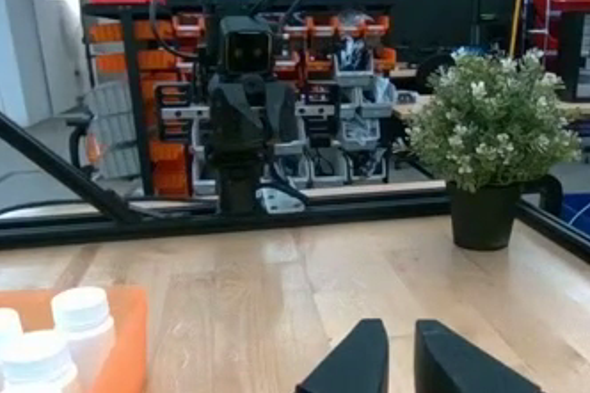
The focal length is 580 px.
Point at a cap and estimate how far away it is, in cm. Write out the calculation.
Position in the image: (79, 304)
Opposite edges: (54, 313), (106, 304)
Size in pixels = sqrt((106 - 54)^2 + (313 - 304)^2) = 53 px
Real size ≈ 3.5 cm
Distance = focal length * real size / size in pixels = 580 * 3.5 / 53 = 38.3 cm
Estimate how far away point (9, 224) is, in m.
0.760
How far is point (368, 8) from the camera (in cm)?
251.2
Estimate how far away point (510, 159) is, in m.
0.592
